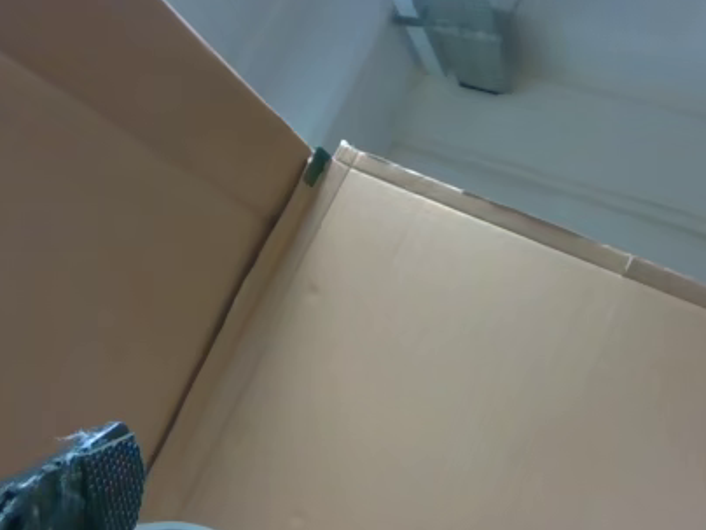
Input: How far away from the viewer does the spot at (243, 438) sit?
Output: Somewhere near 90.4 cm.
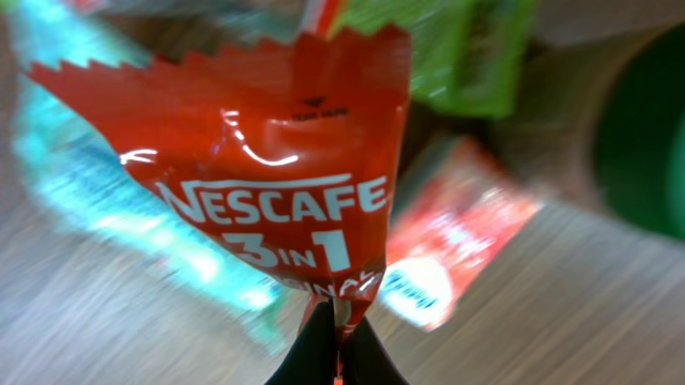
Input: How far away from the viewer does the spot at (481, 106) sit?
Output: Somewhere near 13.3 cm.
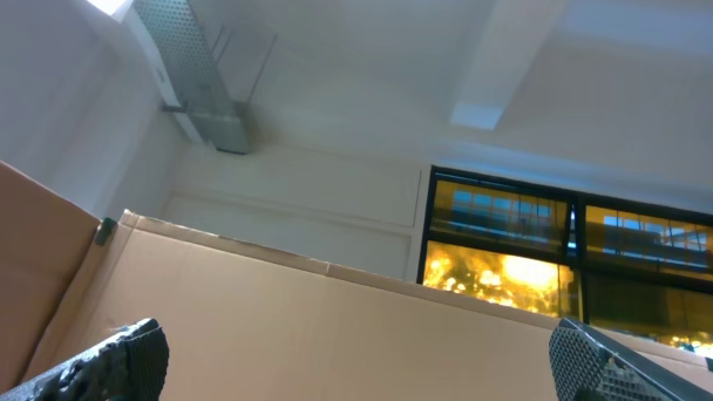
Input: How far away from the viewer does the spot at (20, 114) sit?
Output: Somewhere near 210.5 cm.
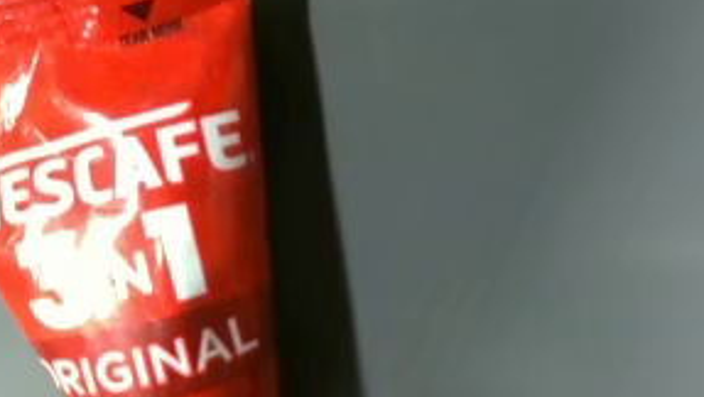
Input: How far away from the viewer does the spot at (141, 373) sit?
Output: Somewhere near 7.7 cm.
